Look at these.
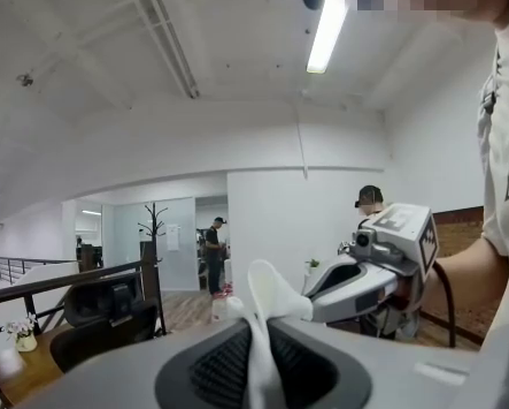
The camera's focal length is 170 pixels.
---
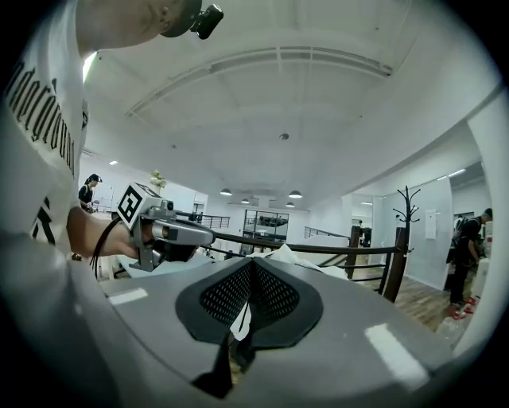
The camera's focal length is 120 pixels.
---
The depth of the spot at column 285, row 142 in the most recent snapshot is 3.3 meters.
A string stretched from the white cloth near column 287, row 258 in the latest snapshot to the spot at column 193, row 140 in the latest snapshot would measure 4.3 meters.
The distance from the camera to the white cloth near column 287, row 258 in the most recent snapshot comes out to 0.3 meters.
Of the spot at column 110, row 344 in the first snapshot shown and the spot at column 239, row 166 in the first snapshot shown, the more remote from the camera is the spot at column 239, row 166 in the first snapshot shown.
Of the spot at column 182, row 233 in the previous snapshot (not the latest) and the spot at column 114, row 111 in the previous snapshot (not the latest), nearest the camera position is the spot at column 114, row 111 in the previous snapshot (not the latest).
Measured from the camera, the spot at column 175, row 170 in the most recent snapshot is 4.8 meters away.
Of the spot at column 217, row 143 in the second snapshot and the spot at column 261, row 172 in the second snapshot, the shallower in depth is the spot at column 217, row 143 in the second snapshot.
